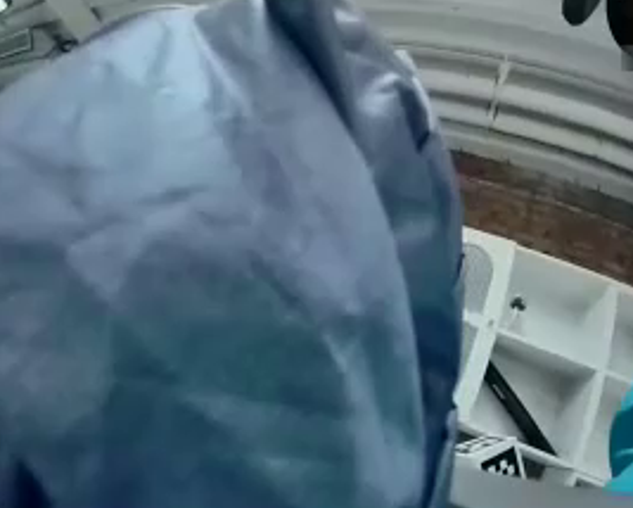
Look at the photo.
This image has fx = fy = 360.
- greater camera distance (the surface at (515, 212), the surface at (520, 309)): the surface at (515, 212)
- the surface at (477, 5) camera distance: 1.44 m
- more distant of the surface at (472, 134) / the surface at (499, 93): the surface at (472, 134)
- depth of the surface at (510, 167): 1.76 m
